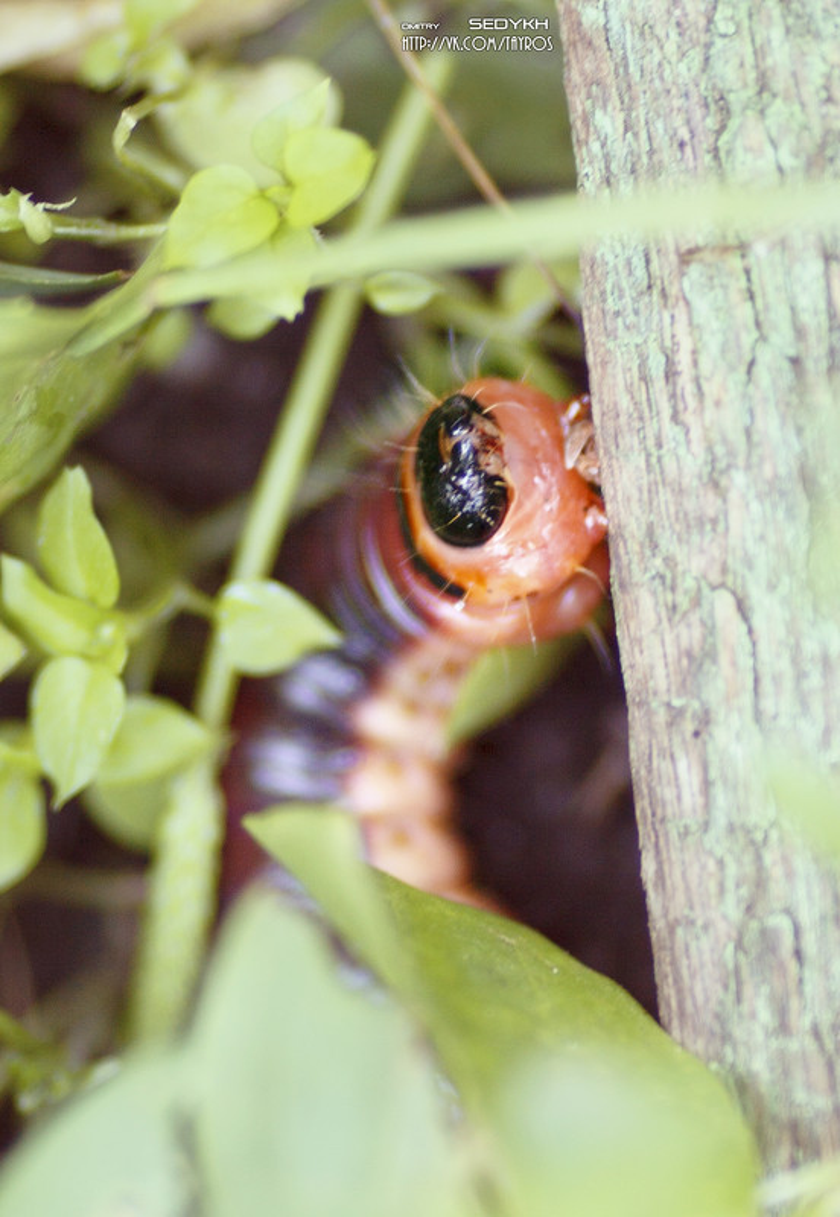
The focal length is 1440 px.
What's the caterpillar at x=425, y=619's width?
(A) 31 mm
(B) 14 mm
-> (B) 14 mm
